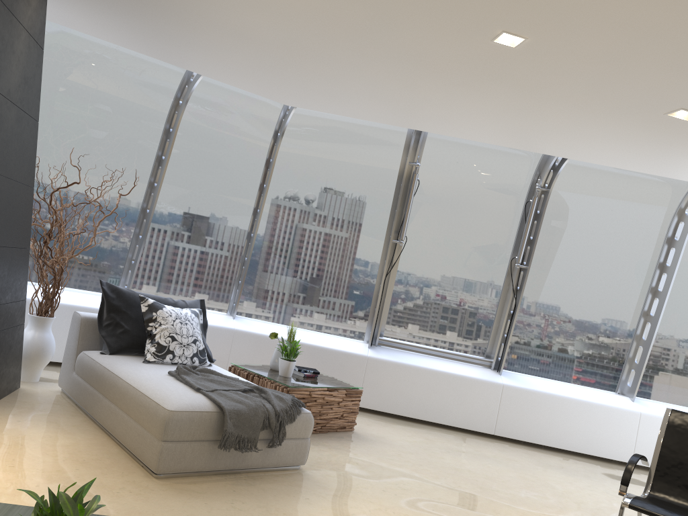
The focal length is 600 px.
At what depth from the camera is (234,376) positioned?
190 inches

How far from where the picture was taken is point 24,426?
4009 millimetres

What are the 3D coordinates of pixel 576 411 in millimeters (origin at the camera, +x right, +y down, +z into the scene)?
(2579, 1705, 6619)

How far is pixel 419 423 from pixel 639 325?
280 cm

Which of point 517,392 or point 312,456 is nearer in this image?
point 312,456

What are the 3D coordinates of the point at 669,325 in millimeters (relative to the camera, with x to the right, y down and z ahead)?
(3765, 781, 6891)

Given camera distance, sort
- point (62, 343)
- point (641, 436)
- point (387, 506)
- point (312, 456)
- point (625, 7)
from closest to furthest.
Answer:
point (625, 7) < point (387, 506) < point (312, 456) < point (62, 343) < point (641, 436)

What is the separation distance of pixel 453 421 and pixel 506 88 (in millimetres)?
3929

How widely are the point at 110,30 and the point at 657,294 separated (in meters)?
6.13

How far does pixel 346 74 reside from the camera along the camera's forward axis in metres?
4.47

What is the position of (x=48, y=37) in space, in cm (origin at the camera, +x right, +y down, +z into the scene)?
(-268, -199, 540)

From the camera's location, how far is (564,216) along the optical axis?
6.71 meters

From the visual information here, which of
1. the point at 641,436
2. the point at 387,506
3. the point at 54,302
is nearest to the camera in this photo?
the point at 387,506

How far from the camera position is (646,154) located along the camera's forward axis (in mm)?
4928

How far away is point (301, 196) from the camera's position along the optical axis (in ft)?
22.6

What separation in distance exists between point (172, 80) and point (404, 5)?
3440 millimetres

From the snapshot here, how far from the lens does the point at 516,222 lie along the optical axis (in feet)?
22.2

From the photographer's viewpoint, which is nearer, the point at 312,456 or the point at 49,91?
the point at 312,456

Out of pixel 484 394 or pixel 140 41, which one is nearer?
pixel 140 41

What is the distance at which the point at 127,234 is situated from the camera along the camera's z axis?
6.44 meters

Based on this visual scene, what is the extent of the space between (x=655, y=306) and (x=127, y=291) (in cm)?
569

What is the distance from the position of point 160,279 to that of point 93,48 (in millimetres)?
2518

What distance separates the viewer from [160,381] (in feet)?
13.5
